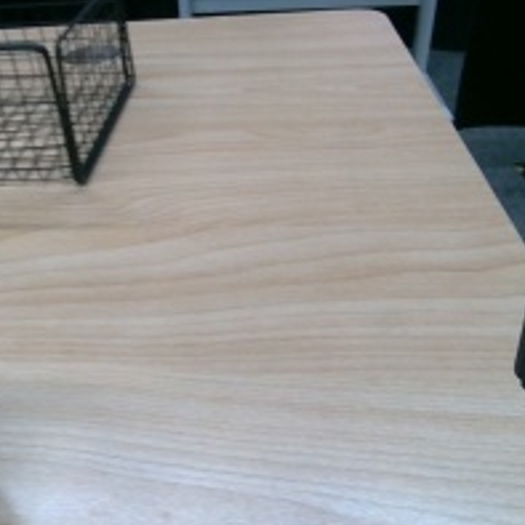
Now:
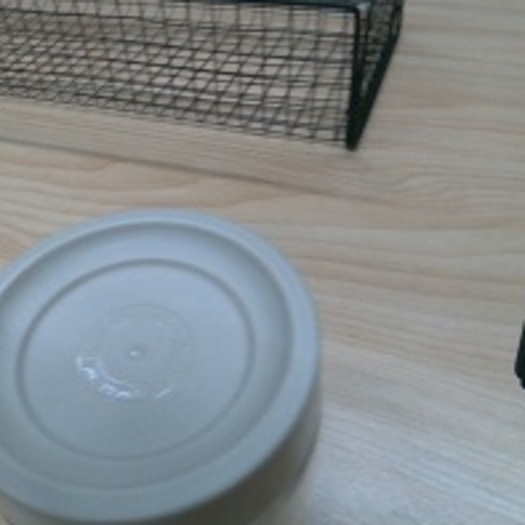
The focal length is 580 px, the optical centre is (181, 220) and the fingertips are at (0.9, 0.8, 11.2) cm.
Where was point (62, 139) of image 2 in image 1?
out of view
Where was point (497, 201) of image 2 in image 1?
[207, 208]
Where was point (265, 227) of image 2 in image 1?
out of view
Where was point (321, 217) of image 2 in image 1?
[46, 249]
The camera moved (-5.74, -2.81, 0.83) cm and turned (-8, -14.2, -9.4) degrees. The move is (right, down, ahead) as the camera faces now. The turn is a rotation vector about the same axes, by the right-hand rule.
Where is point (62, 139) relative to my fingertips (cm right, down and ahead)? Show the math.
Match in image 1: out of view, so can't triangulate
Depth by eye ≈ 34.3 cm
Right of the camera = (x - centre x) × depth / focal length = (62 - 181) × 34.3 / 580 = -7.0 cm
Down from the camera = (y - centre y) × depth / focal length = (139 - 220) × 34.3 / 580 = -4.8 cm
From the fingertips = (right, down, depth) - fingertips = (-7.0, -4.8, 34.3) - (0.9, 0.8, 11.2) = (-7.9, -5.6, 23.1) cm
Would closing now pinch that exact spot? no
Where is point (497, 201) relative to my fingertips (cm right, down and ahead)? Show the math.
Match in image 1: (207, 208)
Lens distortion: small
With the camera's turn undone = (207, 208) rotated by (8, 14.2, 9.4) degrees = (365, 141)
Disparity in x = 365 - 497 = -132 px
Pixels from centre = 365 - 181 = 184 px
Depth = (focal length × move right - pixels from centre × move ahead) / disparity = (580 × (-5.74) - 184 × 0.83) / (-132) = (-3329.2 - 152.72) / (-132) = -3481.92 / (-132) = 26.4 cm
Right of the camera = (x - centre x) × depth / focal length = (497 - 181) × 26.4 / 580 = 14.4 cm
Down from the camera = (y - centre y) × depth / focal length = (201 - 220) × 26.4 / 580 = -0.9 cm
From the fingertips = (right, down, depth) - fingertips = (14.4, -0.9, 26.4) - (0.9, 0.8, 11.2) = (13.5, -1.7, 15.2) cm
Would closing now pinch that exact spot? no
